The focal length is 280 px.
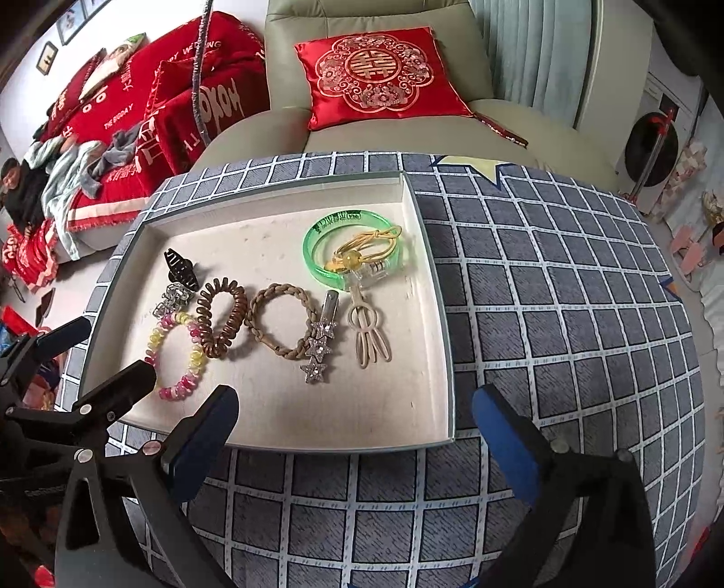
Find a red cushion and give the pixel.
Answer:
(380,77)

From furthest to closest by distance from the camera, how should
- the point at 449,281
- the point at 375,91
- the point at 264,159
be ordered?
1. the point at 375,91
2. the point at 264,159
3. the point at 449,281

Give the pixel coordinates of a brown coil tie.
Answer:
[222, 317]

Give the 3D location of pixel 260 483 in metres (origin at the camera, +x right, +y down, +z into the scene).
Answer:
(-0.058, 0.109, 0.141)

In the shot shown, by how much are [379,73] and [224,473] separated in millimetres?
803

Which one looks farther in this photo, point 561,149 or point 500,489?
point 561,149

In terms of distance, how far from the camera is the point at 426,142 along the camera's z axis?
1.524ft

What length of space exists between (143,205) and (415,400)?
3.390ft

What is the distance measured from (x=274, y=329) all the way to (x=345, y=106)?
617 millimetres

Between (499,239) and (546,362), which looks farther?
(499,239)

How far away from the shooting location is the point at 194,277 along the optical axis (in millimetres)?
213

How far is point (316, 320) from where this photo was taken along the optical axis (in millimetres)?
188

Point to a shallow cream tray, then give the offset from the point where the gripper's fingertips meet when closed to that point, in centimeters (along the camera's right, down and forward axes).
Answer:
(426, 407), offset (4.2, 2.3, 2.7)

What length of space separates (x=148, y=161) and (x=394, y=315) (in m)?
0.855

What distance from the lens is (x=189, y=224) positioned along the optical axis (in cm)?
25.1

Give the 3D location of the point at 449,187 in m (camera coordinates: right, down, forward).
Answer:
(0.098, -0.125, 0.256)

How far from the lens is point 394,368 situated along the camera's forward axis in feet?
0.558

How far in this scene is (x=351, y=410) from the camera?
160 millimetres

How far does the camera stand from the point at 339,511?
0.429 ft

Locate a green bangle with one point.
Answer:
[353,251]

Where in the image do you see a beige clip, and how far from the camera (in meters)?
(369,337), 0.180 meters

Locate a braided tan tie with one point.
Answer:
[281, 321]

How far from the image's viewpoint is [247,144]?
1.565 ft
